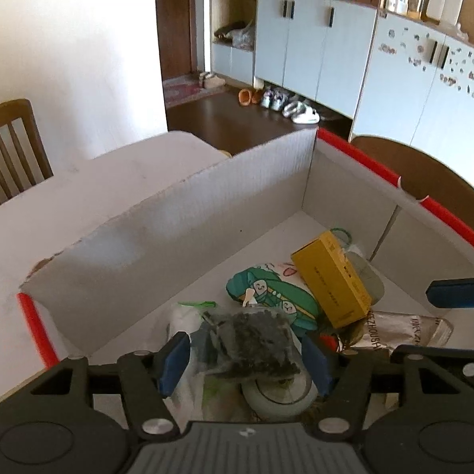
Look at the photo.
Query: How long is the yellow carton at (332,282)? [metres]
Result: about 0.070 m
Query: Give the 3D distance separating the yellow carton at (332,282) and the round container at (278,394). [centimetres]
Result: about 9.2 cm
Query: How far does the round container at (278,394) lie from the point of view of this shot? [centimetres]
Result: about 17.5 cm
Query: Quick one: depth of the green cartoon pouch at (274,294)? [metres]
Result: about 0.228 m
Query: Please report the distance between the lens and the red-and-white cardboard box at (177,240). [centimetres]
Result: about 22.9 cm
